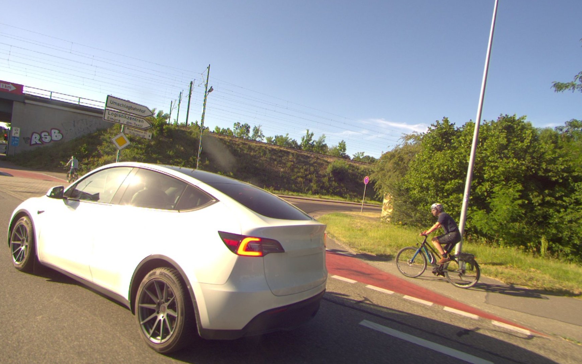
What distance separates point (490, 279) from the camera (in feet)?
27.8

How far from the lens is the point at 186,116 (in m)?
52.4

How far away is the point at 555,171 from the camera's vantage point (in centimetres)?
1270

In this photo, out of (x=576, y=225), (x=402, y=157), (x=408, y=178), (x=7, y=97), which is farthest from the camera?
(x=7, y=97)

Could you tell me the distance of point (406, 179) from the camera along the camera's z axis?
55.9 feet

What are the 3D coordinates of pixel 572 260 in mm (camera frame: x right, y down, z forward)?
(9856, 2636, 11558)

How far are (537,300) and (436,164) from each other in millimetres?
8494

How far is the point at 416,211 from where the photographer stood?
15.5 meters

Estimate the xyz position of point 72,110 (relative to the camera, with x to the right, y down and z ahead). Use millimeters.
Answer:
(-24075, -7514, 36820)

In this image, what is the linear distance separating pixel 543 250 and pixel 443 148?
20.4 ft

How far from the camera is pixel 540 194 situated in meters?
12.8

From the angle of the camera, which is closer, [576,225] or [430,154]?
[576,225]

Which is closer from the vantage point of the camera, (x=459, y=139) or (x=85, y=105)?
(x=459, y=139)

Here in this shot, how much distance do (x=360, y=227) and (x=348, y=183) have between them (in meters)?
31.6

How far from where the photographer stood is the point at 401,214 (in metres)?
15.9

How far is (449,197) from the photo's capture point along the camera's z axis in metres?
14.0

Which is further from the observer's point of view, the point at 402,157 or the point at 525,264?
the point at 402,157

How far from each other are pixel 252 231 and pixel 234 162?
1530 inches

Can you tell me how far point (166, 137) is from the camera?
126 ft

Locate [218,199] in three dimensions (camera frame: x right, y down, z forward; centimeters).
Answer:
(-65, 15, 301)

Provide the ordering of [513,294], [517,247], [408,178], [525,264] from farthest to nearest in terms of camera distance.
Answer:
[408,178], [517,247], [525,264], [513,294]

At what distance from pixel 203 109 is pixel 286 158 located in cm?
1295

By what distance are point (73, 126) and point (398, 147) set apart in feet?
117
